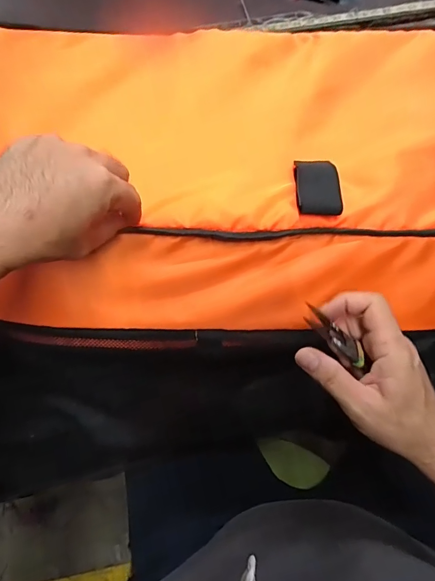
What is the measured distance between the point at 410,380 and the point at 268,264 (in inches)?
6.20

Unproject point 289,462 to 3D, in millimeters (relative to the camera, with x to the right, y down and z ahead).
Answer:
(113, 271, 605)

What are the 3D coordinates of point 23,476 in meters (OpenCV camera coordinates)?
(-0.239, 0.229, 0.464)

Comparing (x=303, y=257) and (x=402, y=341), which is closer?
(x=402, y=341)

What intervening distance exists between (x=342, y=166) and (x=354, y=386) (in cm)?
22.9

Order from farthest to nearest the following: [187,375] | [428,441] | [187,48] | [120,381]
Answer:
[187,375]
[120,381]
[187,48]
[428,441]

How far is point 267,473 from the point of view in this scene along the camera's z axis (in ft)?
1.903

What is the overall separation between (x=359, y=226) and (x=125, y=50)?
31.9 centimetres

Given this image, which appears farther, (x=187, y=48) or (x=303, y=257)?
(x=187, y=48)

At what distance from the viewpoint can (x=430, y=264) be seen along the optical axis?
372mm

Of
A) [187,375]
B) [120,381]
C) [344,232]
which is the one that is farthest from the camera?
[187,375]

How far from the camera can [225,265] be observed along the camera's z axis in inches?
14.80

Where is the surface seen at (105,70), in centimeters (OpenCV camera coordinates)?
(-12.3, -24.2, 41.5)

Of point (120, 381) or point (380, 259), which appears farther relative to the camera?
point (120, 381)

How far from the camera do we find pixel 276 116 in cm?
42.2

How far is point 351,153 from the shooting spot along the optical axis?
0.404m

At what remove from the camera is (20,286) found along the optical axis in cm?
37.0

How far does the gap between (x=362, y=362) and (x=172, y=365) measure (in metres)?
0.283

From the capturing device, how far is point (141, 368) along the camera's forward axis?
51.2 centimetres

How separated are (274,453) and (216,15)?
31.18 inches

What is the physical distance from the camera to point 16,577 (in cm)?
105.6

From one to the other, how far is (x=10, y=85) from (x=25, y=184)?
0.234 meters

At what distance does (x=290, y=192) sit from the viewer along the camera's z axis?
378 millimetres
